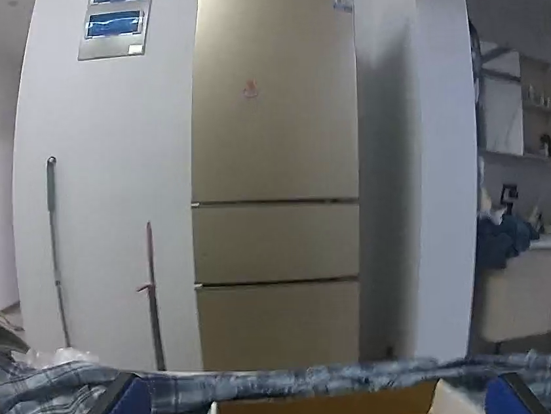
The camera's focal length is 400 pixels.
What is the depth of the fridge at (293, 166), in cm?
125.1
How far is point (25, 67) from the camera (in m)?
1.364
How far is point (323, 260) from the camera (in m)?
1.273
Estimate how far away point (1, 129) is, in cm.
240.2
